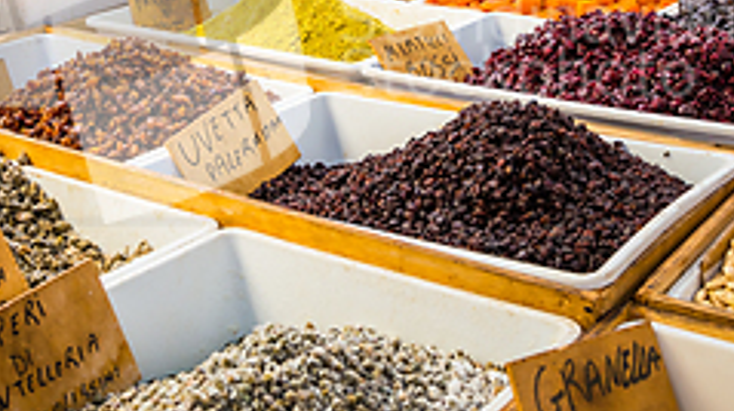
| estimated depth of the white plastic container at (406, 124) | 1.5 meters. |
